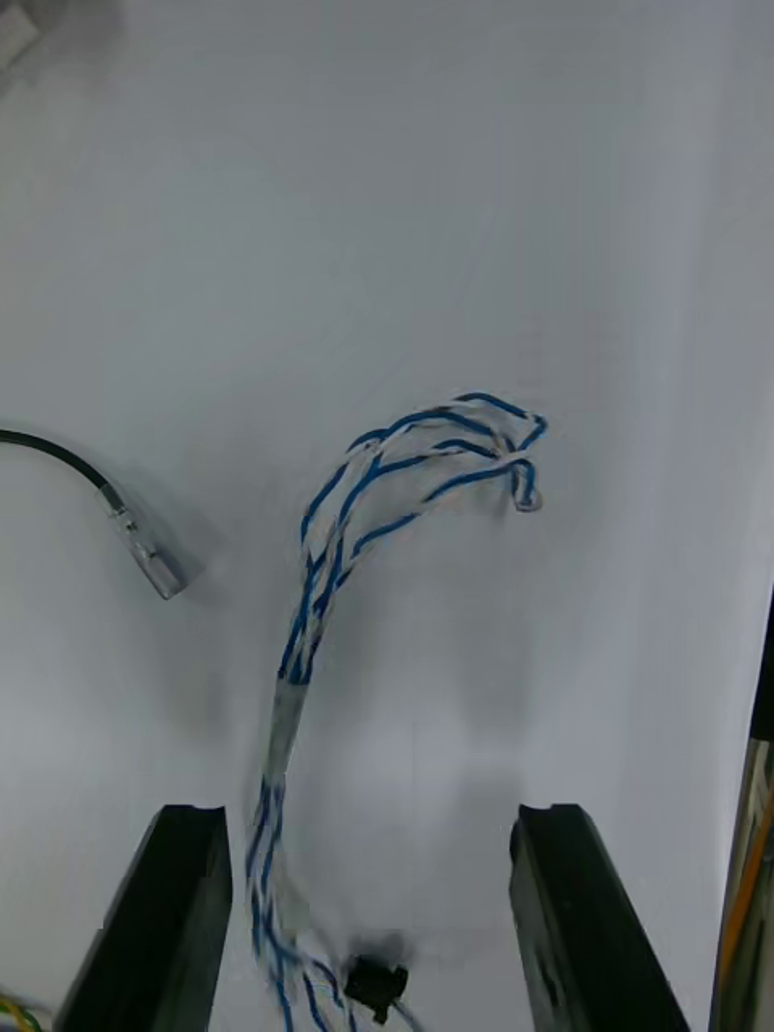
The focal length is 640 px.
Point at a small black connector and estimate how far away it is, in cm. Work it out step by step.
Pixel: (371, 984)
Endpoints: (348, 974), (399, 999)
Span in pixels = √((399 - 348)² + (999 - 974)²) = 57 px
Actual span ≈ 1.2 cm
Distance from the camera = focal length · actual span / span in pixels = 640 · 1.2 / 57 = 13.5 cm
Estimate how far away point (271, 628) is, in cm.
11.7
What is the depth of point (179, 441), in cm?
11.0
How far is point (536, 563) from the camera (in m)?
0.114
